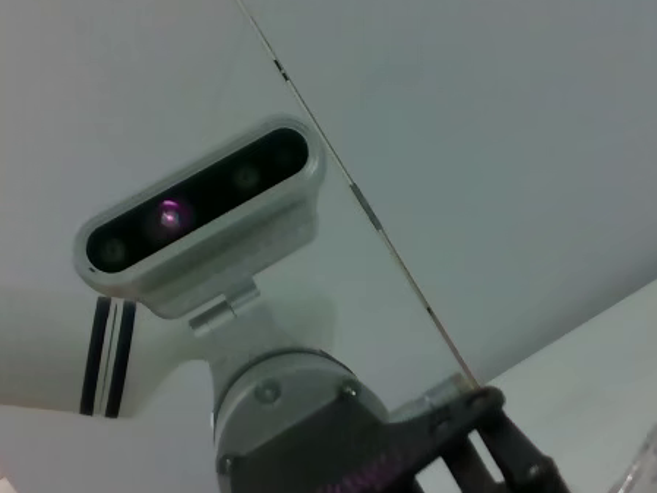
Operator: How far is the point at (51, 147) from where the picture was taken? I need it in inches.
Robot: 27.1 in
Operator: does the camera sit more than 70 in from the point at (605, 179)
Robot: no
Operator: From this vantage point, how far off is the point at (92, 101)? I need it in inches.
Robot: 27.0 in
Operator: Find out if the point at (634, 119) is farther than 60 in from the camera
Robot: no
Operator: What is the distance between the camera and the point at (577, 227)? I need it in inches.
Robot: 30.1 in
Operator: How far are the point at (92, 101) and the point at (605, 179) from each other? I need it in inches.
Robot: 16.8 in
